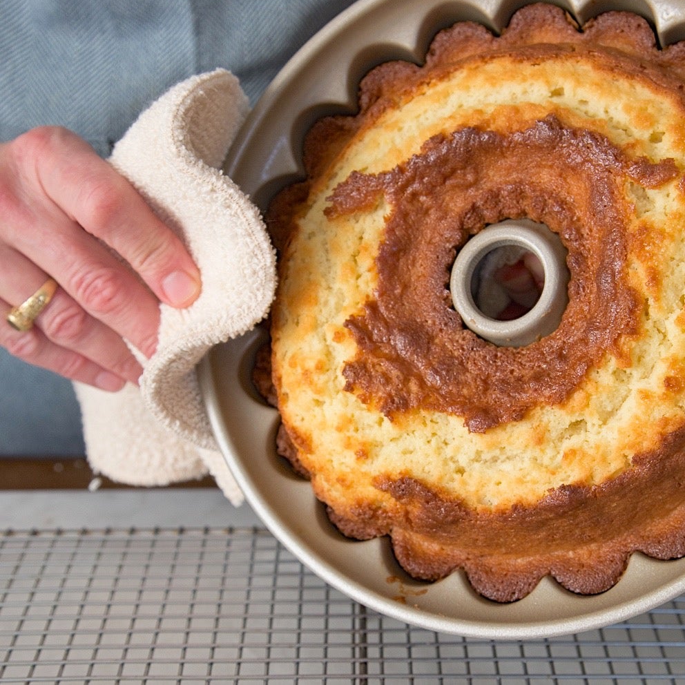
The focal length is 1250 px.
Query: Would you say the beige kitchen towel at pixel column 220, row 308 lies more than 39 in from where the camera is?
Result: no
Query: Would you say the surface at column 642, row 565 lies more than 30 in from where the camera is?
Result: no
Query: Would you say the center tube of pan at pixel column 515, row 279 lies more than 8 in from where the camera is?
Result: yes
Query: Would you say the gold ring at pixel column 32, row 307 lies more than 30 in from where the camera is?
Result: no
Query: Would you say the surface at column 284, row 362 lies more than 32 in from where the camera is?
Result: no
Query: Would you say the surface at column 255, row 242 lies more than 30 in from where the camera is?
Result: no
